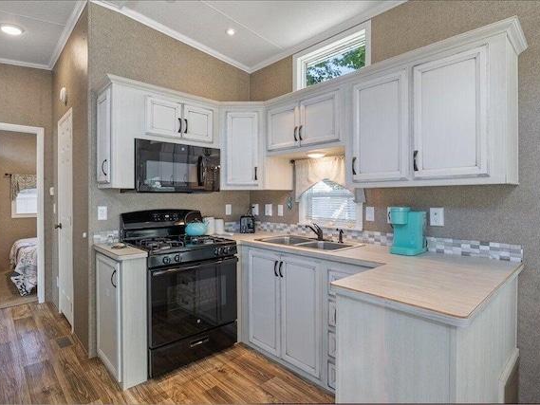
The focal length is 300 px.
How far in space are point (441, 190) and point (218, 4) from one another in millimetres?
2291

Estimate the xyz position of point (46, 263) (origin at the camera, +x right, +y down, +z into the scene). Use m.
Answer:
(-2.84, 0.77, 3.73)

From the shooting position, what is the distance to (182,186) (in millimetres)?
2638

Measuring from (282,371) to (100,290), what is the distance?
158cm

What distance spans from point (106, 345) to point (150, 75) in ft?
7.76

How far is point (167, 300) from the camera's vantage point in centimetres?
220

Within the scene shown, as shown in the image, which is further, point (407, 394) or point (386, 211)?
point (386, 211)

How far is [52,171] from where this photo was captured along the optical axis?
3.75 metres

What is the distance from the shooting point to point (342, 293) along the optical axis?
52.9 inches

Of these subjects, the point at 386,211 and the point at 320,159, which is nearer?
the point at 386,211

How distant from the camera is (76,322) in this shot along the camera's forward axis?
2.81 metres

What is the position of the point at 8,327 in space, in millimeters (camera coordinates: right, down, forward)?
(-2700, 1290, 3025)

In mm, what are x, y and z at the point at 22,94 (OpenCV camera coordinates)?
(-2996, -1308, 3552)

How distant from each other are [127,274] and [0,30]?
283cm

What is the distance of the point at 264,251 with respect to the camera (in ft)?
8.23

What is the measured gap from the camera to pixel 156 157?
2468mm

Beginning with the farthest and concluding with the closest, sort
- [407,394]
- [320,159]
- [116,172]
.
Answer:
[320,159] → [116,172] → [407,394]

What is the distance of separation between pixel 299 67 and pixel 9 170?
18.1ft

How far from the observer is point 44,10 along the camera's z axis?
2581 mm

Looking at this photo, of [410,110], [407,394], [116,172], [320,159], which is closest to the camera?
[407,394]

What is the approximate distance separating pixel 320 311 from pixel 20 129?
4007 millimetres

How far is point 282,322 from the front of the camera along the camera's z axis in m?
2.37

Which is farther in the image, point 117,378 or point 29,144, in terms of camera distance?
point 29,144
